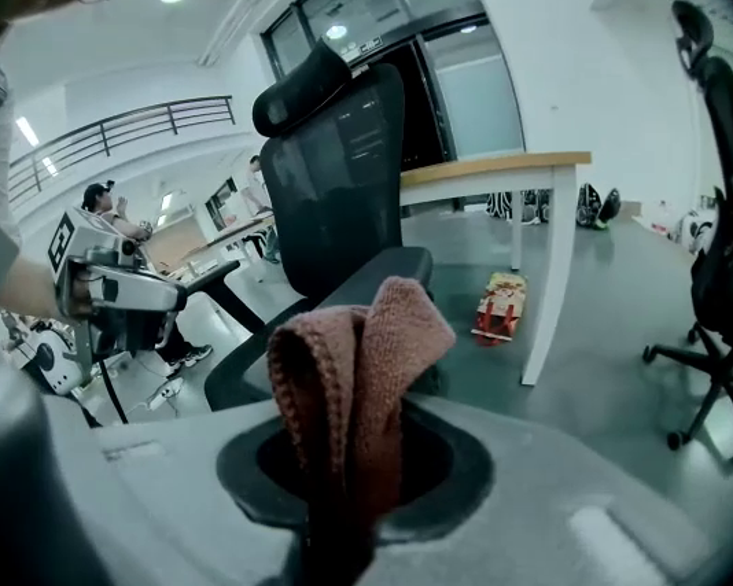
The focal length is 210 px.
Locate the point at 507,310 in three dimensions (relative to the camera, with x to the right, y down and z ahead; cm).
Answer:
(61.0, 7.9, 80.3)

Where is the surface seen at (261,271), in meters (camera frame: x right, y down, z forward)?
(-1.651, -0.343, 3.037)

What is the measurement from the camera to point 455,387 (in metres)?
0.74

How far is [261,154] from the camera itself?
22.07 inches

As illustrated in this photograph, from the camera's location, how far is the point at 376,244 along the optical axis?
46.0 cm

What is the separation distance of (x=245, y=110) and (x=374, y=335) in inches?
199.64

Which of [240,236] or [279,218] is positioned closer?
[279,218]

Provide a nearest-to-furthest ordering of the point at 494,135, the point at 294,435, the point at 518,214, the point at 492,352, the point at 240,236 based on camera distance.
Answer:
the point at 294,435 < the point at 492,352 < the point at 518,214 < the point at 240,236 < the point at 494,135

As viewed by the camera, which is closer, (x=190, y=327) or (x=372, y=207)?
(x=372, y=207)

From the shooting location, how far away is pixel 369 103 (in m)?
0.34

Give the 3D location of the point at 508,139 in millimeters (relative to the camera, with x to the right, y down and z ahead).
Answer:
(1729, -1849, 1880)

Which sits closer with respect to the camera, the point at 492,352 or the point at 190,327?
the point at 492,352

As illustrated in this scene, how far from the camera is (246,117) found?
2939 millimetres

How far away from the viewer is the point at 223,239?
1.25 meters

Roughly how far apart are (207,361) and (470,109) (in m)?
3.82

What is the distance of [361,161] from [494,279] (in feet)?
2.99

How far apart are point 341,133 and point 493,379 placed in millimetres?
946

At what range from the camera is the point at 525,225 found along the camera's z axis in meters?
1.79

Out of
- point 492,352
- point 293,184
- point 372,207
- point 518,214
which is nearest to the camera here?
point 372,207

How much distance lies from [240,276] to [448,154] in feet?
11.99

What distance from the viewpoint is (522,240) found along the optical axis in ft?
5.11

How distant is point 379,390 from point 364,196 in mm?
430

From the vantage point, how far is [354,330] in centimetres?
8.2
